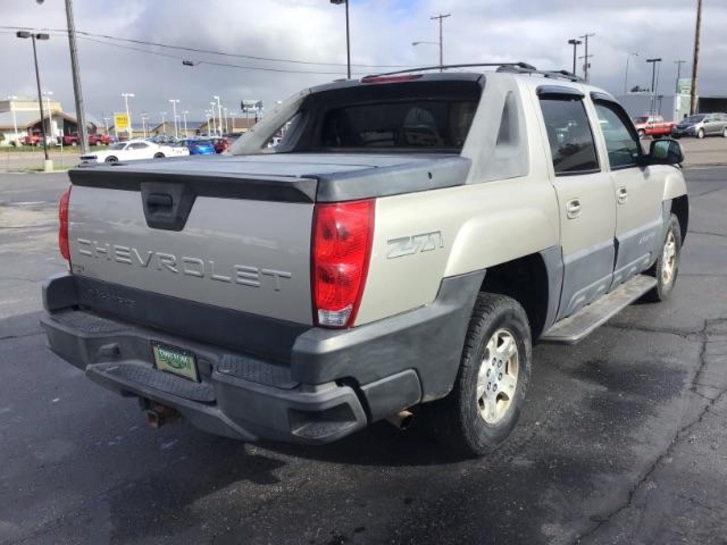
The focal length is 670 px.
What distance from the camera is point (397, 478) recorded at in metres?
3.35

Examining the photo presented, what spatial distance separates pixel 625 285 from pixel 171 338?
155 inches

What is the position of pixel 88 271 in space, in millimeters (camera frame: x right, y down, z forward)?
(-1443, -7, 3504)

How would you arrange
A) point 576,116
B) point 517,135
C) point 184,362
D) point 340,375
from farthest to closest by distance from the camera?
point 576,116
point 517,135
point 184,362
point 340,375

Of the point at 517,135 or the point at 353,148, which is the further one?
the point at 353,148

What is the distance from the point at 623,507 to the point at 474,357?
0.93m

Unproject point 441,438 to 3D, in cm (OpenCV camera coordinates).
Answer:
(38, 82, 329)

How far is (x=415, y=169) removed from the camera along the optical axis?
2.78 metres

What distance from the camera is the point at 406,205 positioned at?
8.95 feet

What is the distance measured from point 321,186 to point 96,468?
2.13 meters

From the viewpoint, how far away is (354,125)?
4598mm

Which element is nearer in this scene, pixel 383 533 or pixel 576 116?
pixel 383 533

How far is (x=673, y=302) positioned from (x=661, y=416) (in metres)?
2.80

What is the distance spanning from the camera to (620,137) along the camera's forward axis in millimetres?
5094

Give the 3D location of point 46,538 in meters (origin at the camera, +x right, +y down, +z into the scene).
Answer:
(-1.39, 1.17, 2.94)

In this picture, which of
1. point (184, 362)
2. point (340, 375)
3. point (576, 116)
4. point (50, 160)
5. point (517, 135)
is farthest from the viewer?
point (50, 160)

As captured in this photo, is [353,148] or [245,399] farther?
[353,148]

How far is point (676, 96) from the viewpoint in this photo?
2714 inches

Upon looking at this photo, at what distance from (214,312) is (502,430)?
1.67 m

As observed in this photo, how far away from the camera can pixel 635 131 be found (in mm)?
5453

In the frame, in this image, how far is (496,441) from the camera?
349cm

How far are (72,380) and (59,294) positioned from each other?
1441 millimetres

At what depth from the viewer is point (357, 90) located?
4.51 m
